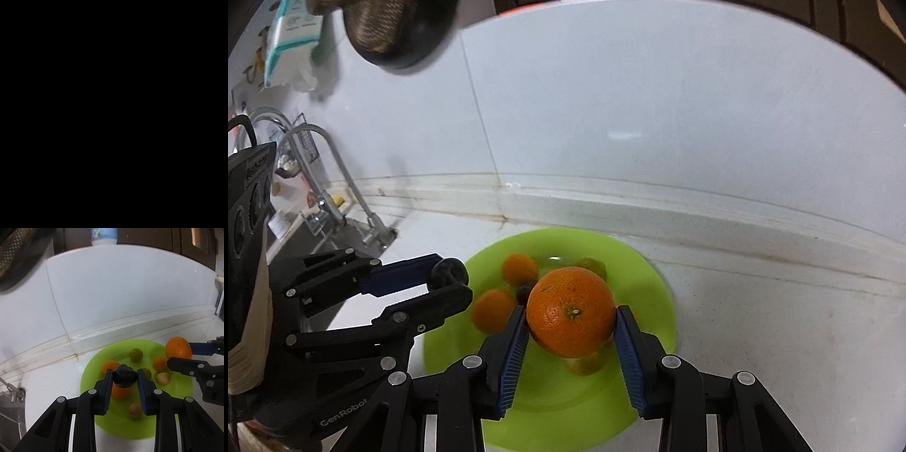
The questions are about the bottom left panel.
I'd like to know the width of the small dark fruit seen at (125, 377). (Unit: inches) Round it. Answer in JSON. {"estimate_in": 1}
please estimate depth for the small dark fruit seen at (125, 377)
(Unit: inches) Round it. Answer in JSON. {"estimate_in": 4}
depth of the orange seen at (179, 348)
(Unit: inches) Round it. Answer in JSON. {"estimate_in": 5}
